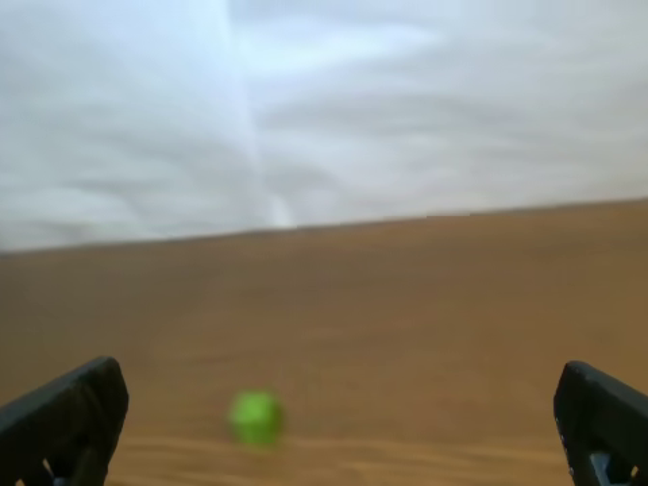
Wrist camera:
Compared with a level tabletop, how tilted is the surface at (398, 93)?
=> approximately 89°
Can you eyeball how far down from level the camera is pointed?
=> approximately 27°
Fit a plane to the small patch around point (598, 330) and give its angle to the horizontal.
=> approximately 0°
